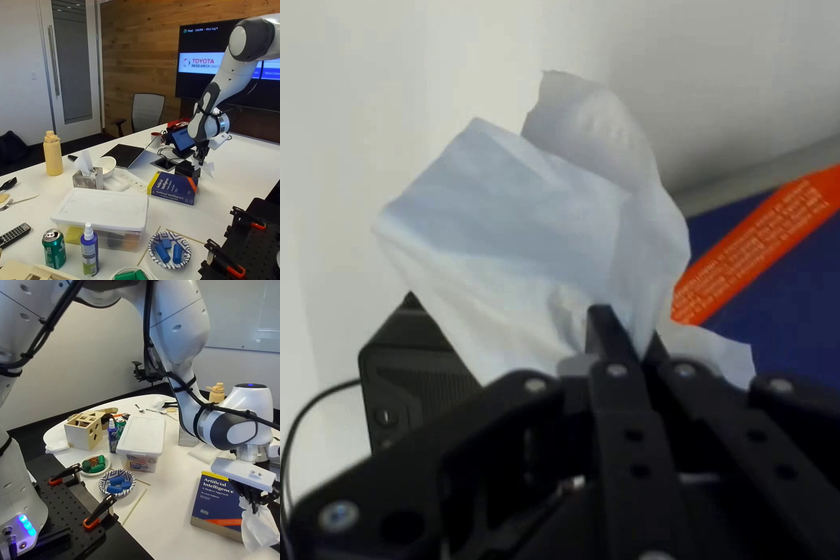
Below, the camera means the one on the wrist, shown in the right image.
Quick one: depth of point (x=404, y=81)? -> It's 307 mm away.
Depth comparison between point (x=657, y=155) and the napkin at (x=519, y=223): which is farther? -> Point (x=657, y=155), I'd say.
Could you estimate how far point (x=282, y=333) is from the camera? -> Maybe 375 mm.
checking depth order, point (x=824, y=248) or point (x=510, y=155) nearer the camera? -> That's point (x=510, y=155).
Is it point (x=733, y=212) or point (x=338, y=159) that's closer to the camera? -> Looks like point (x=733, y=212).
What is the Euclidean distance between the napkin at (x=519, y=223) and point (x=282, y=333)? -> Just about 274 mm.
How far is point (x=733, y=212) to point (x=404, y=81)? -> approx 181 mm
